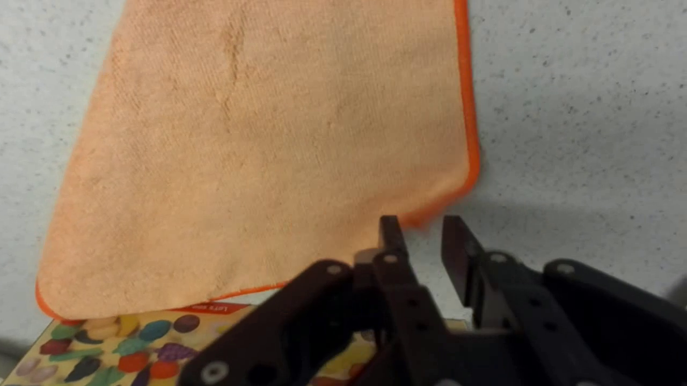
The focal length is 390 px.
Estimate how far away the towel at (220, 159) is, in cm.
21.9
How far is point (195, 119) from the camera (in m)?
0.209
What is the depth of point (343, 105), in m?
0.208
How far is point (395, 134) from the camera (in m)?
0.219
